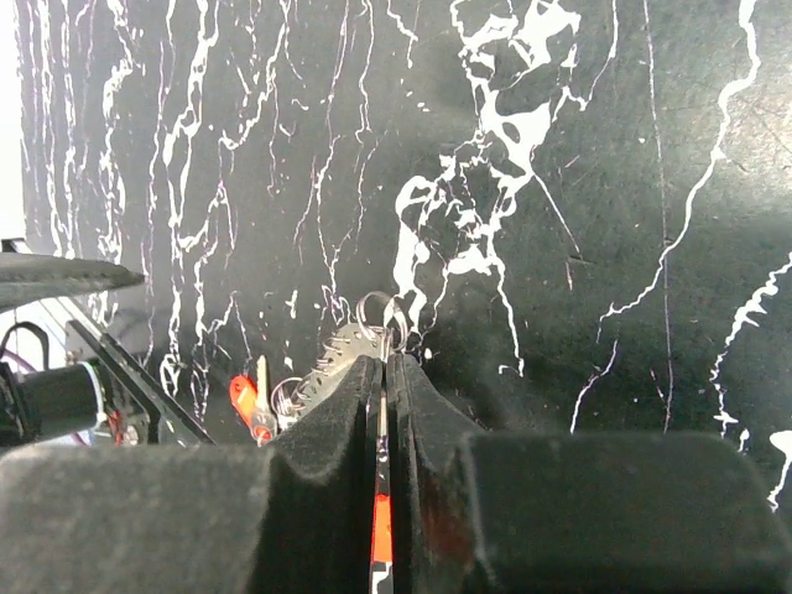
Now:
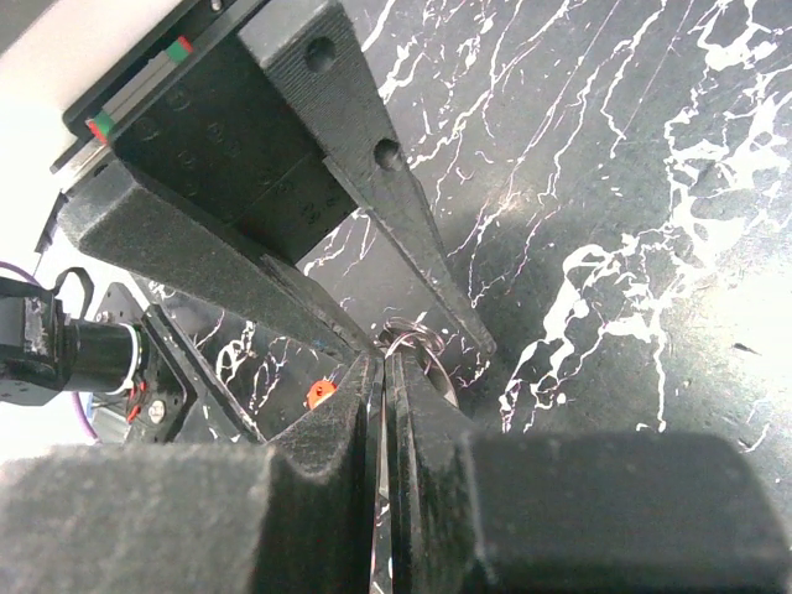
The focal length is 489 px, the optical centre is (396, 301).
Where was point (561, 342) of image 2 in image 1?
[413, 293]
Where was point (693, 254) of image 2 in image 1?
[509, 160]
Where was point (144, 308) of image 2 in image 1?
[98, 339]
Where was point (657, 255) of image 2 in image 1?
[476, 172]
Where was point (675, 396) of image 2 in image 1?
[525, 329]
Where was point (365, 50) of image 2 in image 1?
[171, 15]
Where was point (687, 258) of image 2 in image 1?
[504, 166]
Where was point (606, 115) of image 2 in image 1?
[394, 16]
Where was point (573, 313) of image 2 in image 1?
[417, 259]
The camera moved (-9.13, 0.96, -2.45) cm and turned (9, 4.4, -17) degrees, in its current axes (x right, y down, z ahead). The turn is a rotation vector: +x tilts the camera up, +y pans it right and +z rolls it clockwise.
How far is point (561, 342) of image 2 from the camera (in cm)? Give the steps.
Same point in image 1: (413, 293)
Lens distortion: small
Without the rotation = (413, 293) rotated by (-9, -4.4, 17) degrees = (366, 369)
Shift in x = 366 − 561 = -195 px
Pixels from centre = 366 − 396 = -30 px
Depth = (focal length × move right − pixels from centre × move ahead) ÷ shift = (489 × (-9.13) − (-30) × (-2.45)) ÷ (-195) = (-4464.57 − 73.5) ÷ (-195) = -4538.07 ÷ (-195) = 23.3 cm
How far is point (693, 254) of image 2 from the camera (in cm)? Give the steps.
Same point in image 1: (509, 160)
Lens distortion: small
Without the rotation = (509, 160) rotated by (-9, -4.4, 17) degrees = (492, 272)
Shift in x = 492 − 693 = -201 px
Pixels from centre = 492 − 396 = 96 px
Depth = (focal length × move right − pixels from centre × move ahead) ÷ shift = (489 × (-9.13) − 96 × (-2.45)) ÷ (-201) = (-4464.57 − (-235.2)) ÷ (-201) = -4229.37 ÷ (-201) = 21.0 cm
